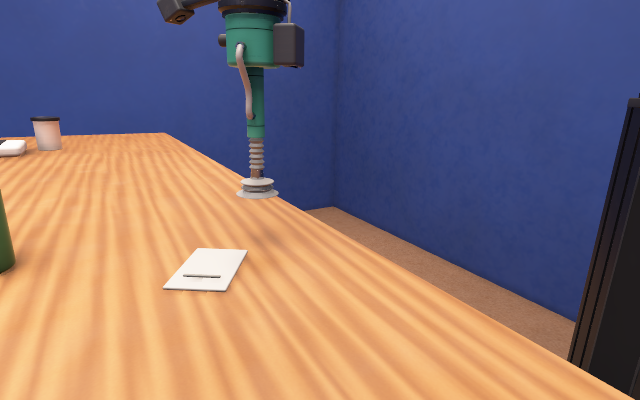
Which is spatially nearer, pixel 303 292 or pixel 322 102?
pixel 303 292

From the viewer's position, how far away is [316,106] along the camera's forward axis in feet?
9.228

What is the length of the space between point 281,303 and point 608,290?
2.189 feet

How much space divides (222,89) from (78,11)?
2.722ft

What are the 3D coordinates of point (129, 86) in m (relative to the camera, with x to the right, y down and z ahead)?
(-1.094, -0.652, 2.160)

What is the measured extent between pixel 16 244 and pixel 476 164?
6.171 feet

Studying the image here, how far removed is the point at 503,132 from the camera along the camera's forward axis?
5.758 ft

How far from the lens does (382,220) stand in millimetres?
2596

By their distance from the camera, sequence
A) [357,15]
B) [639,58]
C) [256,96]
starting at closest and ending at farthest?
1. [256,96]
2. [639,58]
3. [357,15]

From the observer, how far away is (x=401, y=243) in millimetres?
2380

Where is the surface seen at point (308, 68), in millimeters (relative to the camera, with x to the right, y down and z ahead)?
(-83, -945, 2704)

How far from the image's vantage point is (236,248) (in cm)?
40.8

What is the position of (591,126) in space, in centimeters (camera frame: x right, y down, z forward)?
(104.2, -28.2, 144.4)

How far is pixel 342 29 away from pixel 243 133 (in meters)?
1.049

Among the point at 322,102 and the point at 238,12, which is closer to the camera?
the point at 238,12

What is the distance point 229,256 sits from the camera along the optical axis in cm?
38.1

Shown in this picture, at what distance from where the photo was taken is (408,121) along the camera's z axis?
2.270 metres

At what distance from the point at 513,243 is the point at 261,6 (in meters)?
1.784

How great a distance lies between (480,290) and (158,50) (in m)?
2.192

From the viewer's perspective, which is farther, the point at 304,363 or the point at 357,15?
the point at 357,15

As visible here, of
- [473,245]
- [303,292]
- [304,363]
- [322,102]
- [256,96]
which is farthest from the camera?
[322,102]

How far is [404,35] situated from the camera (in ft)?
7.259

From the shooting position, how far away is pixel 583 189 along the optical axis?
4.902 feet
